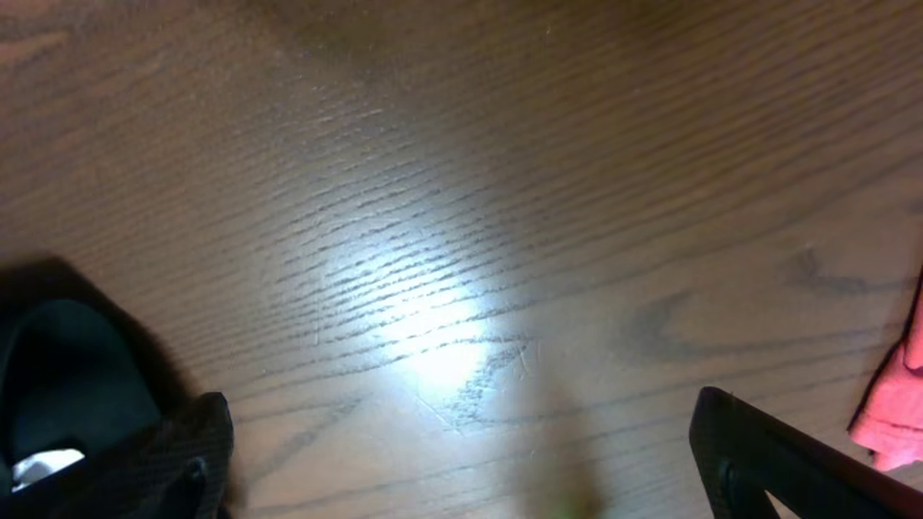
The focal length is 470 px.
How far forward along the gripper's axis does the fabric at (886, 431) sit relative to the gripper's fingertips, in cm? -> The fabric at (886, 431) is 11.3 cm ahead.
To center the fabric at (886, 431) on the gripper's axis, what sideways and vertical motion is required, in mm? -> Go 223 mm to the right and 112 mm down.
